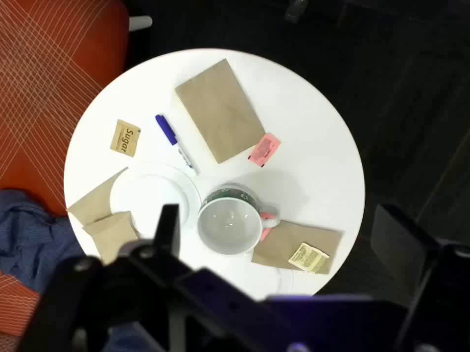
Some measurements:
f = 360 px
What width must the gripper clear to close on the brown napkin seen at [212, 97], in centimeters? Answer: roughly 10.5 cm
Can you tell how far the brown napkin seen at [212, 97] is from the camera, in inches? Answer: roughly 25.6 in
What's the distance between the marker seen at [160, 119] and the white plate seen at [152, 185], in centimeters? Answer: roughly 13.6 cm
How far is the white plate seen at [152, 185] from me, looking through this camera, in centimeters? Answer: roughly 71.6 cm
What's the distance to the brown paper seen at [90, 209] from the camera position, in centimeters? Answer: roughly 75.0 cm
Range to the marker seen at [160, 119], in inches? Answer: roughly 26.2 in
